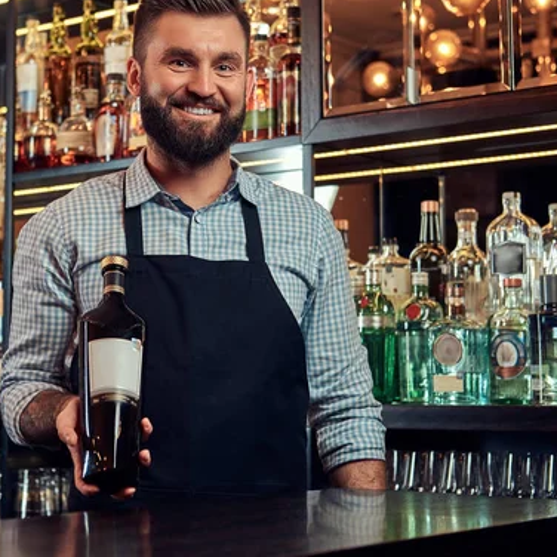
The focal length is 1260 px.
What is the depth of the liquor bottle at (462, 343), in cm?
252.3
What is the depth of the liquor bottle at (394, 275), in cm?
275.8
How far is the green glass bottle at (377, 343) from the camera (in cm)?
268.8
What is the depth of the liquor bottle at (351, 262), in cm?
290.6
